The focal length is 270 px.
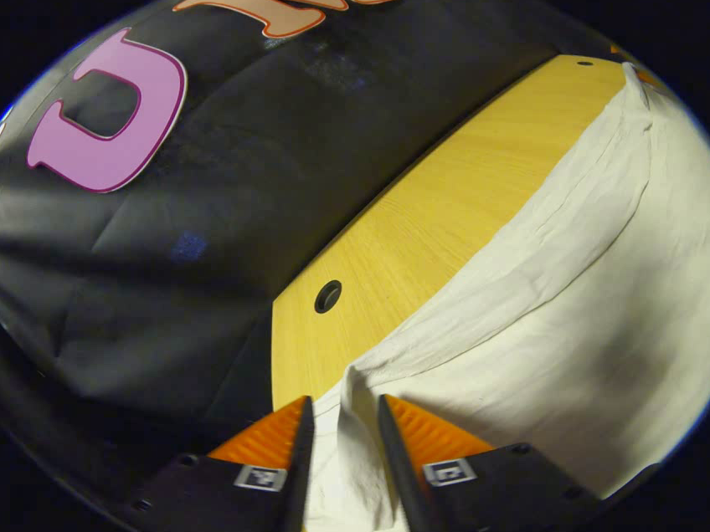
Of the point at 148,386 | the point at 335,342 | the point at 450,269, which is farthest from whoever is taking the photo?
the point at 148,386

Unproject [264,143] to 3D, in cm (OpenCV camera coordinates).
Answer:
(-12.0, -19.1, 31.4)

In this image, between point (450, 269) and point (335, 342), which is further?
point (335, 342)

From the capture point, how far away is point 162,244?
0.320m

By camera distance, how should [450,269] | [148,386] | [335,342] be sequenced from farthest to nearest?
1. [148,386]
2. [335,342]
3. [450,269]

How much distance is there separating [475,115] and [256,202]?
412 millimetres

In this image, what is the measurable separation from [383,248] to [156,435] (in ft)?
2.011

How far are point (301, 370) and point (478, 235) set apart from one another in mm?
255

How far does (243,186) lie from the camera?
1.105ft

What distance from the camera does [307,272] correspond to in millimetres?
427

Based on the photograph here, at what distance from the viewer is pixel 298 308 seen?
38.1 cm

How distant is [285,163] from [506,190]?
0.924 ft

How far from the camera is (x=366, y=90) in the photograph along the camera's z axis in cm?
31.1

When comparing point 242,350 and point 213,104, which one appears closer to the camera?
point 213,104

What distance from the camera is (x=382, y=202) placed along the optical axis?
398 millimetres

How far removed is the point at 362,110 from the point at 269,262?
303mm

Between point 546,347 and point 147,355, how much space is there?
1.783 feet

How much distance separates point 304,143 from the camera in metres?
0.332

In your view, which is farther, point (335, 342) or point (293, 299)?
point (293, 299)

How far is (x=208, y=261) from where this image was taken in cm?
36.9

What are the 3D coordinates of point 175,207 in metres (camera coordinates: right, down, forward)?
(-0.250, -0.099, 0.308)

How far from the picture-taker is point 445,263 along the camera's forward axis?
0.242 metres

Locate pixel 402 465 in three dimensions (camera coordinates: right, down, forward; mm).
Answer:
(18, 80, 69)
